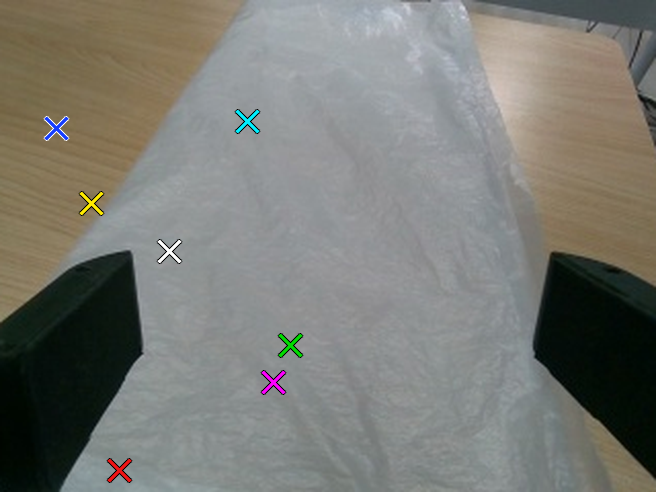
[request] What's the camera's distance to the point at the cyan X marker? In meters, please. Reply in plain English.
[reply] In this image, the depth of the point at the cyan X marker is roughly 0.295 metres.
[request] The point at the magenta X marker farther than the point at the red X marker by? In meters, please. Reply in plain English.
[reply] The range offset of the point at the magenta X marker beyond the point at the red X marker is 0.029 metres.
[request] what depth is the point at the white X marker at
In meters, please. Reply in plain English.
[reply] Relative to the camera, the point at the white X marker sits at a depth of 0.210 metres.
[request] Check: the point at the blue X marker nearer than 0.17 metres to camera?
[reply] nope
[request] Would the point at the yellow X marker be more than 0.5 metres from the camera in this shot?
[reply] nope
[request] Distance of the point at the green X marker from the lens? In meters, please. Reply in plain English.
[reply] Along the camera's viewing axis, the point at the green X marker is 0.182 metres out.
